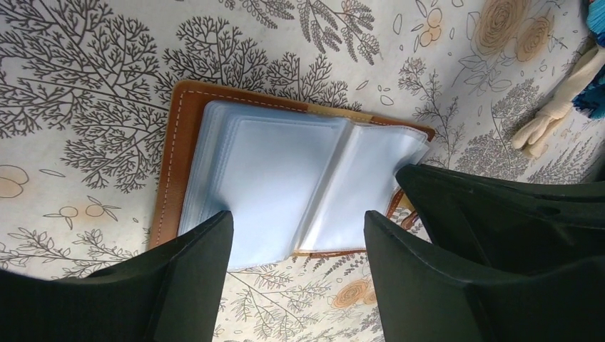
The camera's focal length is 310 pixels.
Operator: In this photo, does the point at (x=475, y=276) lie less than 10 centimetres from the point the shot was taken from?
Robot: Yes.
